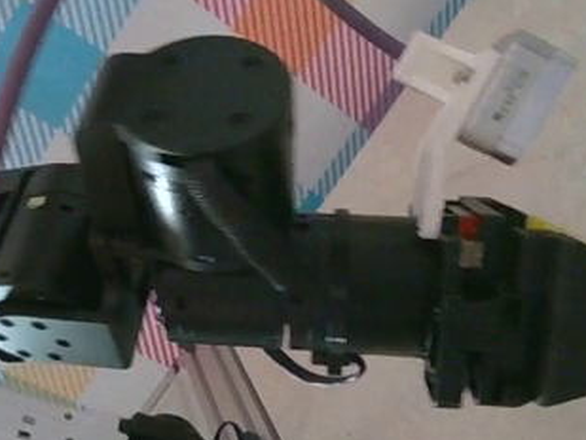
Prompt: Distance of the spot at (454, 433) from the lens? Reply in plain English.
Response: Roughly 47.1cm from the viewpoint.

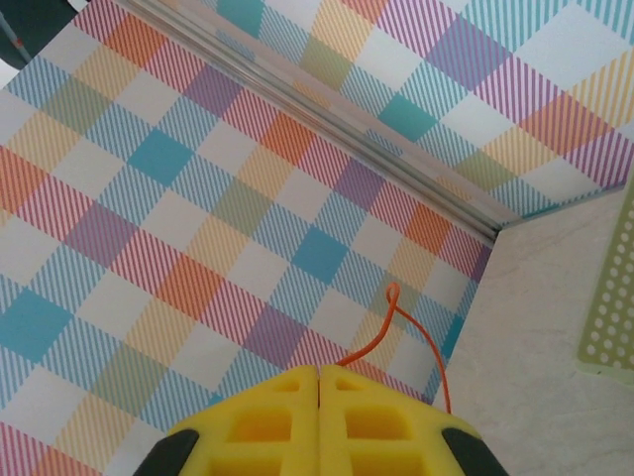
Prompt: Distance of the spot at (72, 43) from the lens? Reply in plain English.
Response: Roughly 72.2cm from the viewpoint.

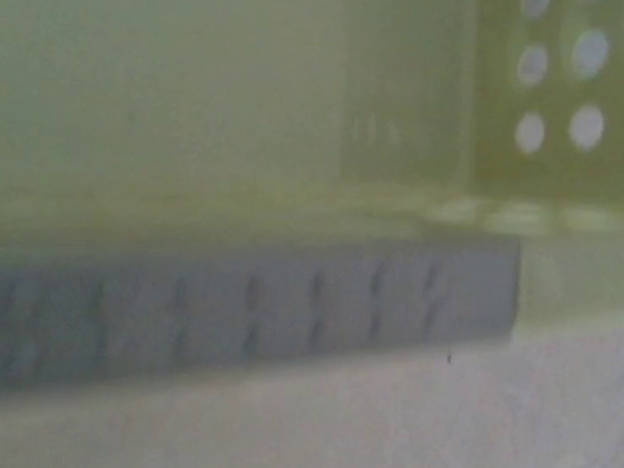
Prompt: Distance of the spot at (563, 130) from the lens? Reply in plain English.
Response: Roughly 14.2cm from the viewpoint.

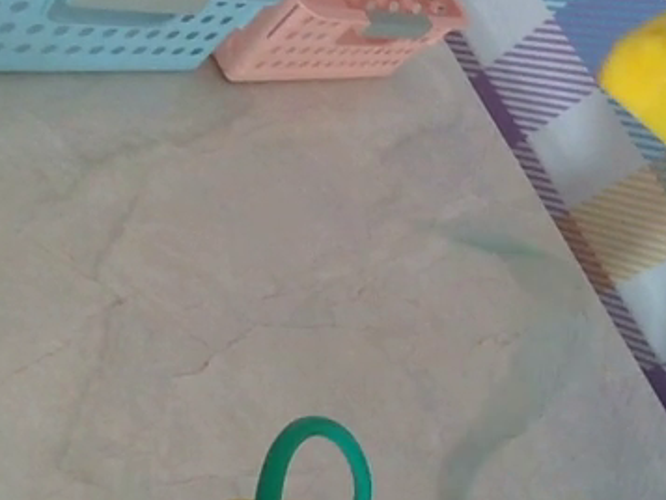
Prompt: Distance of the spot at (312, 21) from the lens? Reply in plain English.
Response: Roughly 45.1cm from the viewpoint.

